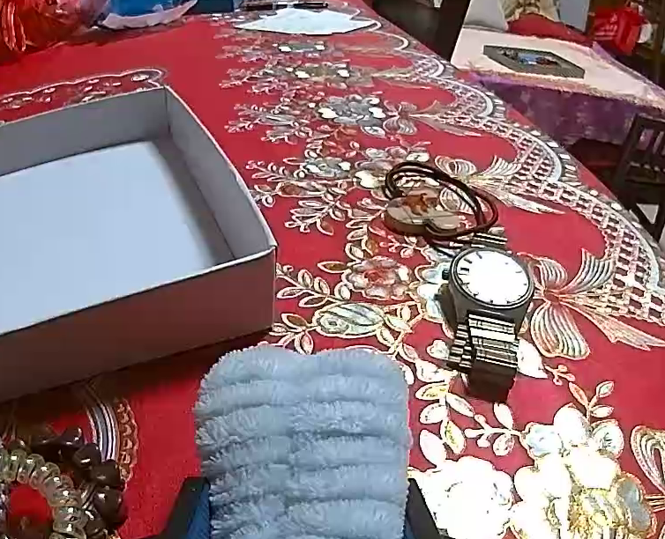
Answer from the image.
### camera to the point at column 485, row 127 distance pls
383 millimeters

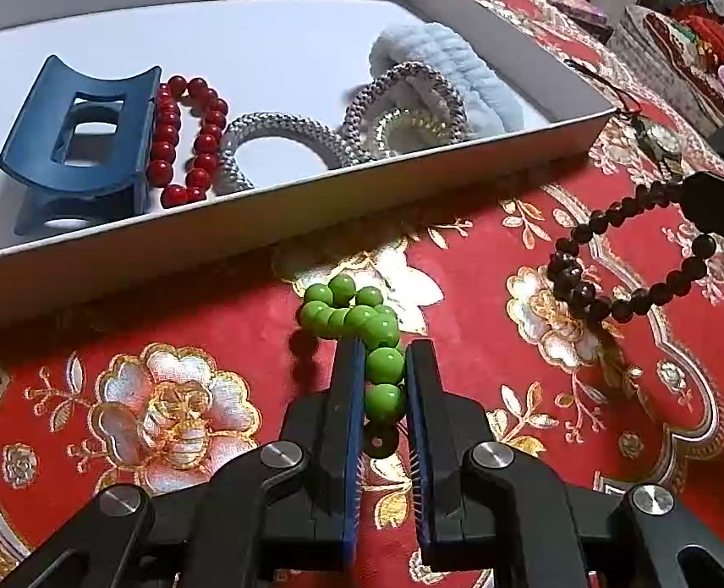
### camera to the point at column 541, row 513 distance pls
67 millimeters

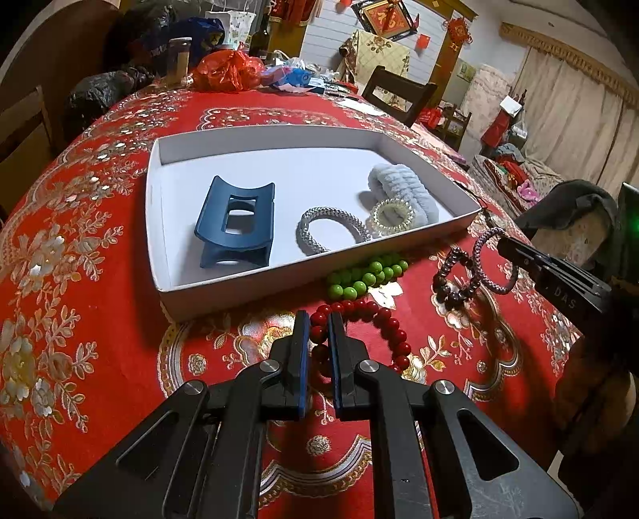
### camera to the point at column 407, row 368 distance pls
137 millimeters

